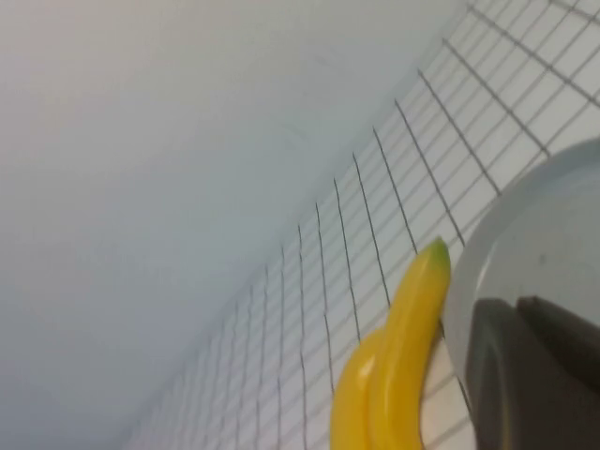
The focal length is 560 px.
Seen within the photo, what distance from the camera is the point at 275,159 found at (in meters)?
0.778

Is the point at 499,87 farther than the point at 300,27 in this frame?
No

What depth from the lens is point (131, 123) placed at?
28.58 inches

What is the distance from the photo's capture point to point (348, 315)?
22.47 inches

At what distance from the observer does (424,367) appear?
0.415 metres

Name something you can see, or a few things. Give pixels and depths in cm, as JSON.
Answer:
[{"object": "bananas", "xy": [399, 356], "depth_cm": 40.3}, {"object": "grey plate", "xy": [525, 202], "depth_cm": 40.7}]

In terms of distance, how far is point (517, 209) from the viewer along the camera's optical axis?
41.0 centimetres

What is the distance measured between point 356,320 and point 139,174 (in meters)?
0.384

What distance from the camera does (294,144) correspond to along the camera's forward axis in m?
0.769

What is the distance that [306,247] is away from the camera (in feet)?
2.521

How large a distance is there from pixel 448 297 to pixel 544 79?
8.23 inches

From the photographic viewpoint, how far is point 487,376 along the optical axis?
0.091 meters

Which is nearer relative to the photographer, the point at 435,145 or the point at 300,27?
the point at 435,145

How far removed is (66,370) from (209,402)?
1.010ft

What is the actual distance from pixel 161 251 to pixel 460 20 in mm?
515

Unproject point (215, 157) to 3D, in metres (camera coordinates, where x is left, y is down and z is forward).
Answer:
(0.105, -0.101, 0.766)

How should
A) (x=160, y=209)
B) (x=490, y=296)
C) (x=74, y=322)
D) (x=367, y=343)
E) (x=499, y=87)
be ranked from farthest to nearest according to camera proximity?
(x=74, y=322)
(x=160, y=209)
(x=499, y=87)
(x=367, y=343)
(x=490, y=296)

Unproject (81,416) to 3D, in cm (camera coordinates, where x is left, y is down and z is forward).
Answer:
(38.2, 33.6, 103.0)
